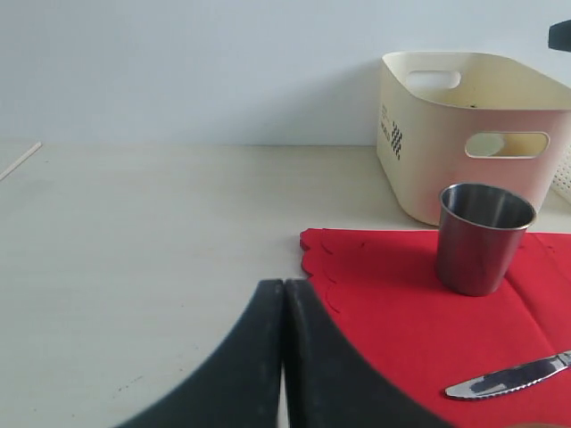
Operator: What size is the steel cup along its longest edge? No need to be exact.
Robot: About 10 cm.
